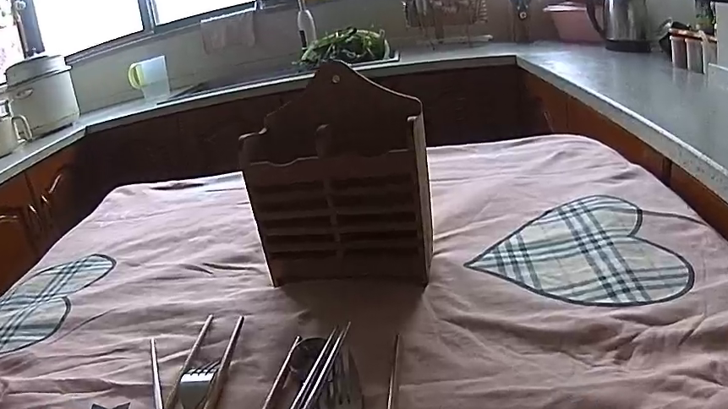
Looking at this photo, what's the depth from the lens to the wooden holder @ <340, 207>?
16.6 inches
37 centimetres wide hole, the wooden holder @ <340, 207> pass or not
yep
